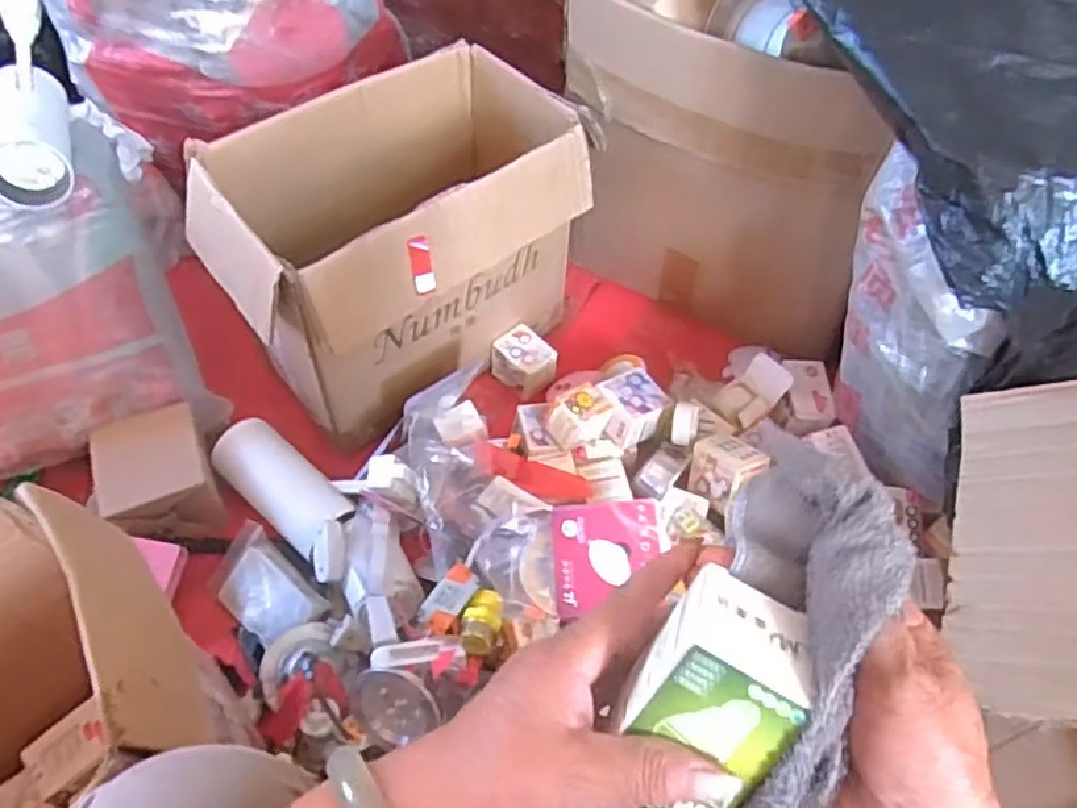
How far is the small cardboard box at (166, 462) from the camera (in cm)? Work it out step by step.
Edge pixels: (90, 502), (223, 502)
Real span ≈ 14.6 cm
Span in pixels = 223 - 90 = 133 px
Focal length ≈ 800 px
Depth = focal length * real span / span in pixels = 800 * 14.6 / 133 = 87.8 cm
